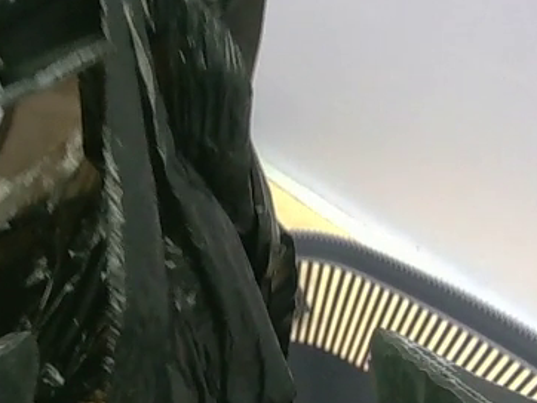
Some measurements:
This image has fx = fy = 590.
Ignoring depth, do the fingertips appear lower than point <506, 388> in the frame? No.
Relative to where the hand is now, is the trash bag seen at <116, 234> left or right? Left.
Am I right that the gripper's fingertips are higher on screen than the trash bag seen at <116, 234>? No.
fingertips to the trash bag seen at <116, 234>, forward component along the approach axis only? 0.029 metres.
